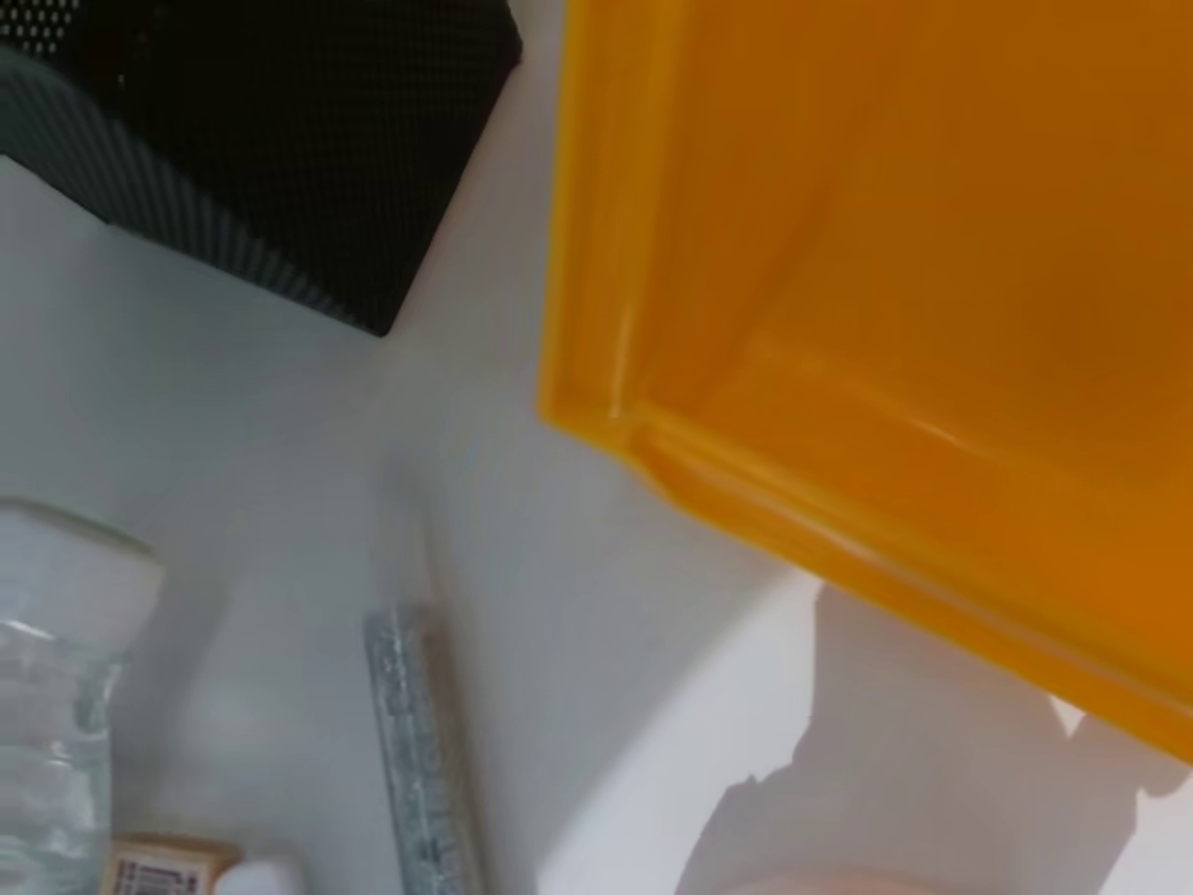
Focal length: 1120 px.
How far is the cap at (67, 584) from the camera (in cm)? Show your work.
Actual size ~ 1.9 cm
Endpoints: (51, 634), (87, 522)
Size in the image = sqrt((87 - 51)**2 + (634 - 522)**2) = 118 px
Depth = focal length * actual size / size in the image = 1120 * 1.9 / 118 = 18.0 cm
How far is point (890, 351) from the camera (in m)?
0.213
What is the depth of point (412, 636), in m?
0.218
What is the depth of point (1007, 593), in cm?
14.5
